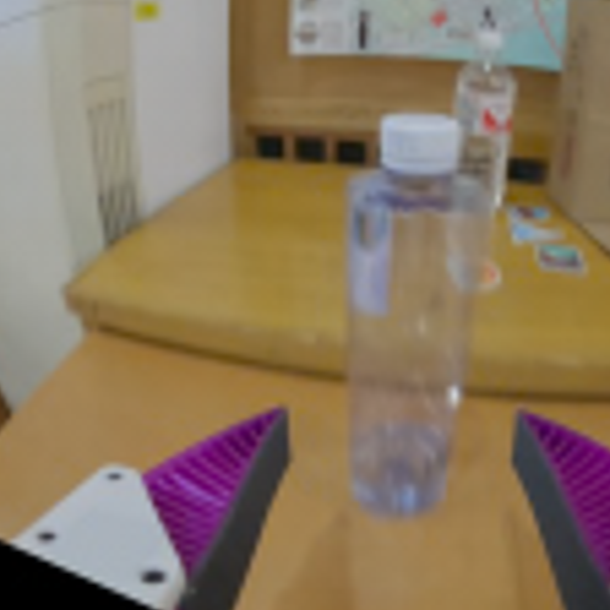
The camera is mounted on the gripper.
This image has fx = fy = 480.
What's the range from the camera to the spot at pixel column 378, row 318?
approximately 20.8 cm
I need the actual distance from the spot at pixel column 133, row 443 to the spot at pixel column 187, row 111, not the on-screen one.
approximately 48.8 cm
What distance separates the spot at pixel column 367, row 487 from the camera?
approximately 27.4 cm
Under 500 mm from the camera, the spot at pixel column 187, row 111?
no
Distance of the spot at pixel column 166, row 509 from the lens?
approximately 10.5 cm
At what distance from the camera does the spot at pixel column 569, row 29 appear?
approximately 47.1 cm
